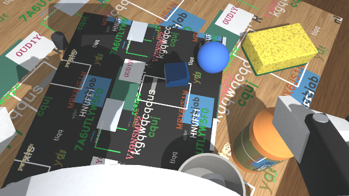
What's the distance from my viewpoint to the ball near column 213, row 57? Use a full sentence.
In this image, the depth of the ball near column 213, row 57 is roughly 40.7cm.
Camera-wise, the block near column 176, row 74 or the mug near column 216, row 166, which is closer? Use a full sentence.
From the camera's viewpoint, the closer of the block near column 176, row 74 and the mug near column 216, row 166 is the mug.
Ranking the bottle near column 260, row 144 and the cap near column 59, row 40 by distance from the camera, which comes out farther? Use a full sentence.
Out of the bottle near column 260, row 144 and the cap near column 59, row 40, the one further from the camera is the cap.
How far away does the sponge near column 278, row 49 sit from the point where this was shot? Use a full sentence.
The picture puts the sponge near column 278, row 49 at a depth of 43.7cm.
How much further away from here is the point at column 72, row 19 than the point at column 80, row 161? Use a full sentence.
The depth offset of the point at column 72, row 19 relative to the point at column 80, row 161 is 12.0cm.
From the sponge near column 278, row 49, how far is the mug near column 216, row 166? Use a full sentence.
Going straight from the sponge near column 278, row 49 to the mug near column 216, row 166 covers 24.1cm.
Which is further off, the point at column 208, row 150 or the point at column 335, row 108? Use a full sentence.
Of the point at column 208, row 150 and the point at column 335, row 108, the camera is farther from the point at column 335, row 108.
